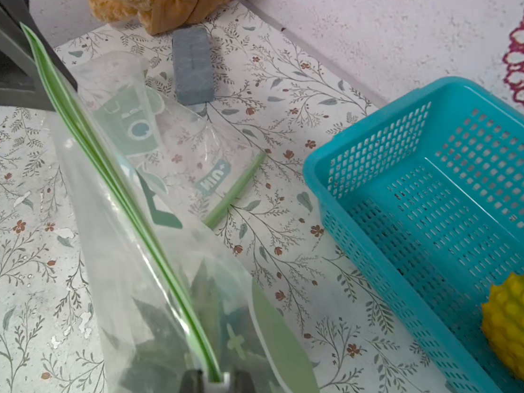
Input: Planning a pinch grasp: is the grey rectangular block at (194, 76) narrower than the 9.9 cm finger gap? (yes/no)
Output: yes
